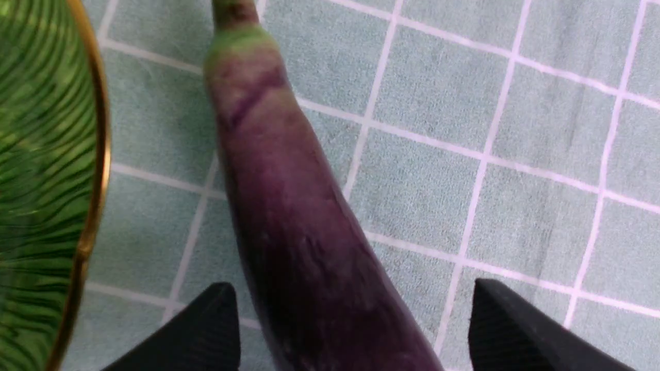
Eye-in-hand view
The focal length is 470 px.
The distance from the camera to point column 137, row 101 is 16.1 cm.
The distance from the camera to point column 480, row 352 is 11.3 cm.
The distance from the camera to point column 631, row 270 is 18.6 cm.
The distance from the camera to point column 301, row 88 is 17.0 cm.
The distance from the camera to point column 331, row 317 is 11.6 cm.
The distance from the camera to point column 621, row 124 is 18.7 cm.
